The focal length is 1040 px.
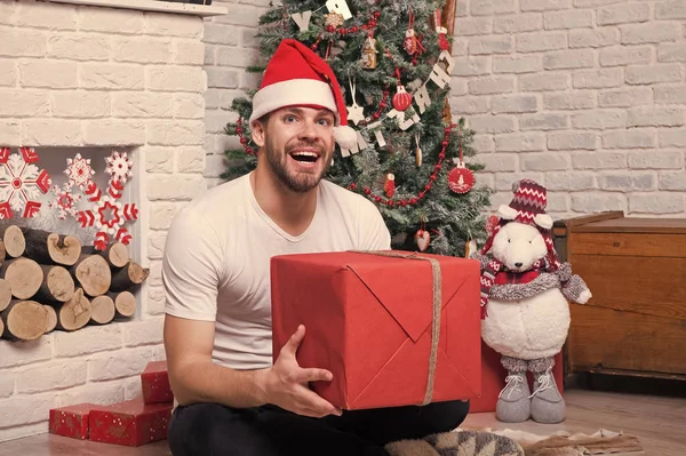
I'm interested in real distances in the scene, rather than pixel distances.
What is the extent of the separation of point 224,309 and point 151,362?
1045 millimetres

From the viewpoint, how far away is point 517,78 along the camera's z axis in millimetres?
4410

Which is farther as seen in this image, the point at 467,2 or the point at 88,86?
the point at 467,2

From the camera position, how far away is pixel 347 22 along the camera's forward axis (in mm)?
3785

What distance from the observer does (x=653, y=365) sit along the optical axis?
3471mm

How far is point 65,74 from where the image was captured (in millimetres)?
3230

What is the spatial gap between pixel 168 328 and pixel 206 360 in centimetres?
13

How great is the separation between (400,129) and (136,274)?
3.69ft

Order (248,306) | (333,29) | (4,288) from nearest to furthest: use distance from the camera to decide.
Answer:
(248,306), (4,288), (333,29)

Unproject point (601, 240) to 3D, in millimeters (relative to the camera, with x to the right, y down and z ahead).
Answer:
(880, 43, 3543)

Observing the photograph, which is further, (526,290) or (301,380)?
(526,290)

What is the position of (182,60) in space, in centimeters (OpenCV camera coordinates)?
(-54, -57, 351)

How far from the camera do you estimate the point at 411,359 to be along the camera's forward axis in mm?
1910

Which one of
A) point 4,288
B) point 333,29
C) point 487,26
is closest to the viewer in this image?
point 4,288

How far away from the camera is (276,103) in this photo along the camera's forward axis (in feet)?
7.52

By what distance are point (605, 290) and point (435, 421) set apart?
1.34m

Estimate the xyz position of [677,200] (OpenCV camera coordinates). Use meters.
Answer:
(1.29, -0.11, 4.03)

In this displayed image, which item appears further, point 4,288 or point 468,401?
point 4,288

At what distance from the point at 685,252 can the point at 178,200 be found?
1.69 metres

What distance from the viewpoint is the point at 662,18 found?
4023mm

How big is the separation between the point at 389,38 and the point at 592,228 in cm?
101

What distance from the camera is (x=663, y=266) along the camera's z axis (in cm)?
344

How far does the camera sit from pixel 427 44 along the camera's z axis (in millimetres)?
3891
